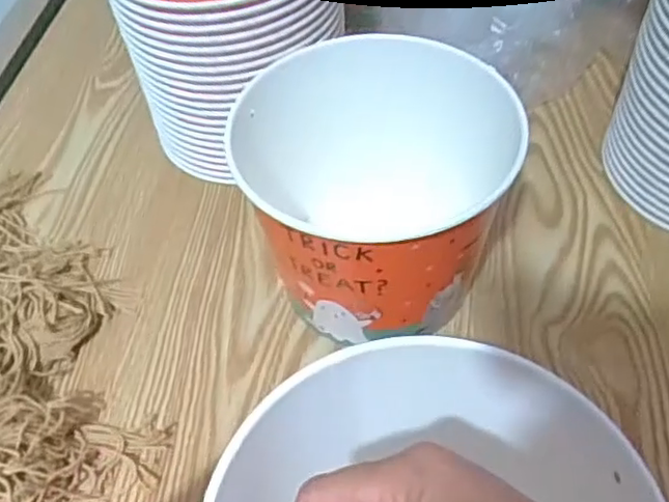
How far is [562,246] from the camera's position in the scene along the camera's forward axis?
18.64 inches

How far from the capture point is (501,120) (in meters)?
0.373

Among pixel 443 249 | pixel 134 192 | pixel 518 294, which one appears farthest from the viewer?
pixel 134 192

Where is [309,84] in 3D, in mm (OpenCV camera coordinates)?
(-15, -101, 400)

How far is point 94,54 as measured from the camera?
2.132 ft

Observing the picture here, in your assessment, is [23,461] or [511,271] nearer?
[23,461]

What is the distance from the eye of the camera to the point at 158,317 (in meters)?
0.457

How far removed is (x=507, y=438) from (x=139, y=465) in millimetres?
216

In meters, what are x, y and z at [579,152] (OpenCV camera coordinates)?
(0.197, -0.079, 0.532)

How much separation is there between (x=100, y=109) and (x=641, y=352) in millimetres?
486

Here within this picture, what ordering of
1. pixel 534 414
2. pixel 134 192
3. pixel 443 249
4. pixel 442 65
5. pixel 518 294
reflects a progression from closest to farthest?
1. pixel 534 414
2. pixel 443 249
3. pixel 442 65
4. pixel 518 294
5. pixel 134 192

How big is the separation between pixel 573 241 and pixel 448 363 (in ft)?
0.769

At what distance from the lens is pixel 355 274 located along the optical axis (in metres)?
0.357

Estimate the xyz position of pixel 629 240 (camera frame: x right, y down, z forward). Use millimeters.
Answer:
(211, -8, 474)

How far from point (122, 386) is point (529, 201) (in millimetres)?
319

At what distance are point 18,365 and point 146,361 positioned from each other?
0.077m

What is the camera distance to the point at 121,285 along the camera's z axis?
47.3cm

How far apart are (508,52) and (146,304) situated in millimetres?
346

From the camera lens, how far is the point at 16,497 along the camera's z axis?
354 mm

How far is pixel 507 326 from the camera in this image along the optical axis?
437 millimetres

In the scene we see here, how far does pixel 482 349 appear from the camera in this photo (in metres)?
0.277

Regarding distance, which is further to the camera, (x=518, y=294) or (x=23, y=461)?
(x=518, y=294)

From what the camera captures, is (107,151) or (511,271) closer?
(511,271)
